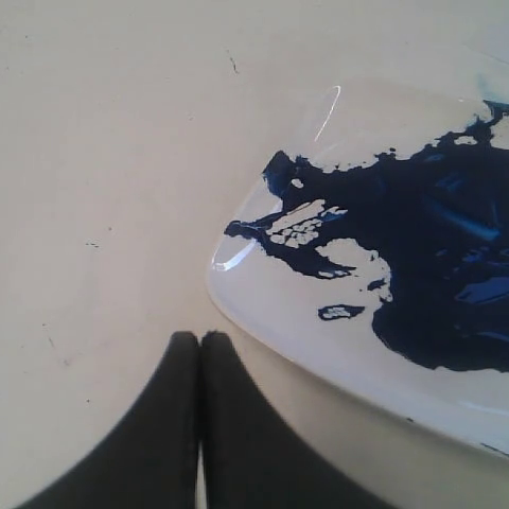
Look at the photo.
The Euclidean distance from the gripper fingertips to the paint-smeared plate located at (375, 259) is 20 cm.
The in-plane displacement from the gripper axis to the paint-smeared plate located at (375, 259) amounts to 10 cm to the right and 4 cm down.
